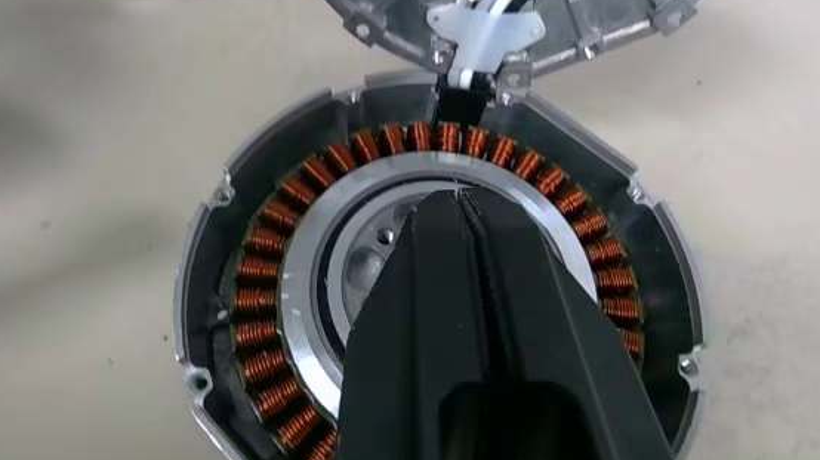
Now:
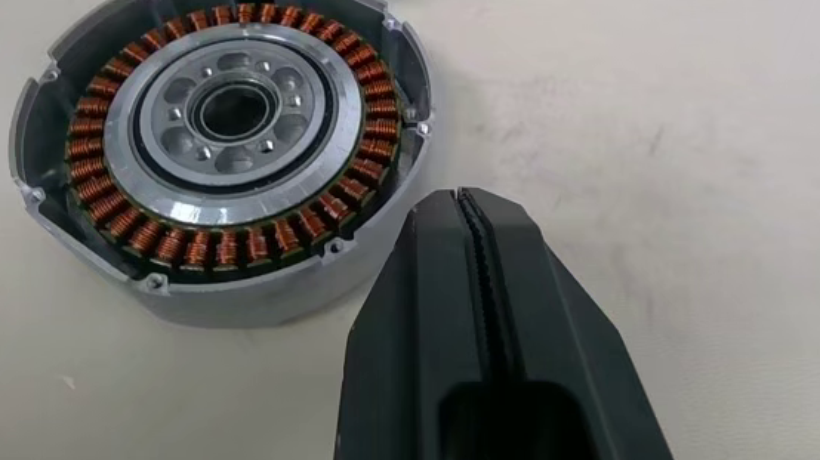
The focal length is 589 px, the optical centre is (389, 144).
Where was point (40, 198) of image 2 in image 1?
[205, 385]
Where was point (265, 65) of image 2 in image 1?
hidden
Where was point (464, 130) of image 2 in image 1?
hidden
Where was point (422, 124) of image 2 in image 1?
[684, 359]
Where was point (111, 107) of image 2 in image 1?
[290, 248]
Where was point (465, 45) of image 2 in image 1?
[681, 197]
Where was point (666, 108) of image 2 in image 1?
out of view
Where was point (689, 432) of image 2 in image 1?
out of view
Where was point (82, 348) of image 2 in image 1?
out of view
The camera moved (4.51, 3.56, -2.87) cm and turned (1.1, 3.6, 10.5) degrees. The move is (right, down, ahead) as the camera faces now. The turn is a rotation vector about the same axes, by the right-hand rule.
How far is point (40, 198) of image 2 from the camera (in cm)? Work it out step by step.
Match in image 1: (205, 385)
Lens distortion: small
Without the rotation = (205, 385) rotated by (-1.1, -3.6, -10.5) degrees = (212, 437)
Disparity in y = 437 - 198 = 239 px
Pixels from centre = 437 - 144 = 293 px
Depth = (focal length * move down - pixels from centre * move ahead) / disparity = (589 * 3.56 - 293 * (-2.87)) / 239 = (2096.84 - (-840.91)) / 239 = 2937.75 / 239 = 12.3 cm
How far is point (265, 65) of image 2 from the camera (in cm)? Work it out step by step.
Match in image 1: hidden, so can't triangulate
Depth ~ 15.0 cm
